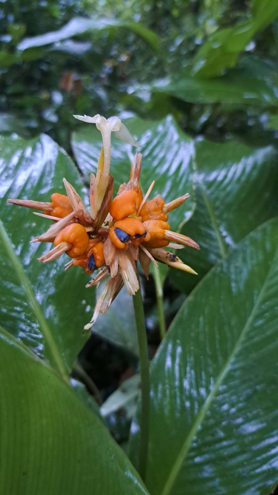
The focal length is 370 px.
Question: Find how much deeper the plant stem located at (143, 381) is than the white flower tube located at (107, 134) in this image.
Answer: 4.1 centimeters

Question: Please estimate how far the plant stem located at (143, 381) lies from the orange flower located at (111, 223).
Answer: 8.4 centimeters

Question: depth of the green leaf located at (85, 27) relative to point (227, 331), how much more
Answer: 16.3 centimeters

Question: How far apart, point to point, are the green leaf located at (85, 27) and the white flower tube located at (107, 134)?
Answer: 35.9 centimeters

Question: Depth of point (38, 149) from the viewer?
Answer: 26.9 centimeters

